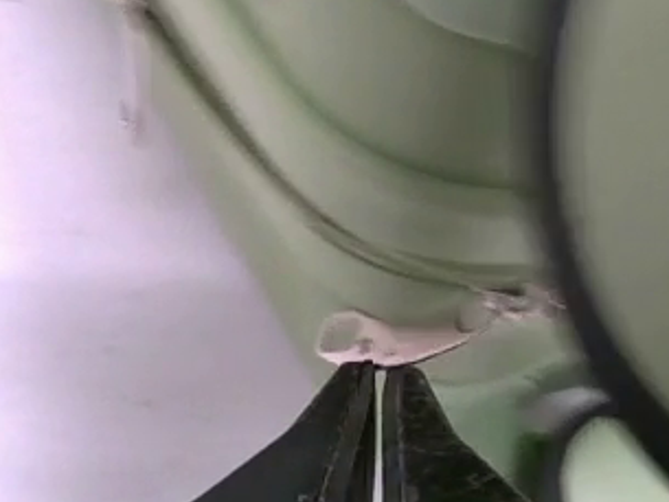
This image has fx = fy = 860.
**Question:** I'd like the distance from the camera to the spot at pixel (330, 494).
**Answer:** The camera is 8.9 cm from the spot at pixel (330, 494).

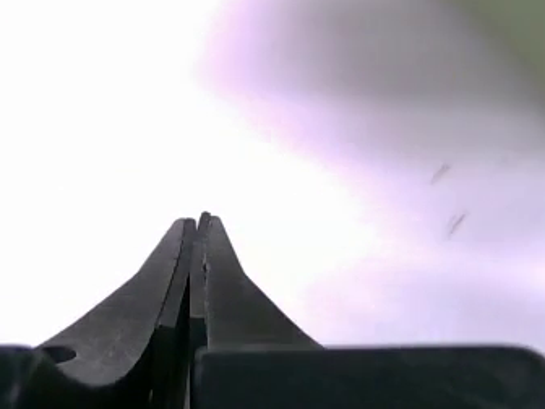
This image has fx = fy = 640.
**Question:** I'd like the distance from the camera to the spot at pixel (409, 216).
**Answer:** The camera is 27.5 cm from the spot at pixel (409, 216).

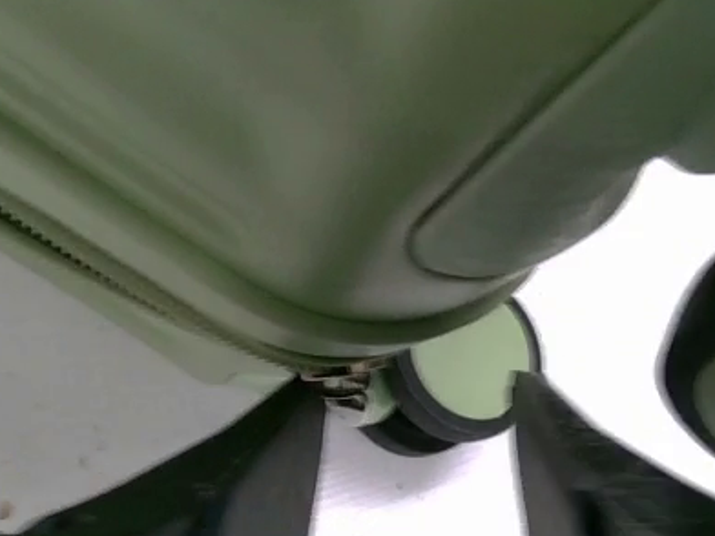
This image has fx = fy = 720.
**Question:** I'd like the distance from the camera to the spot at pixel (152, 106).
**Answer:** The camera is 9.0 cm from the spot at pixel (152, 106).

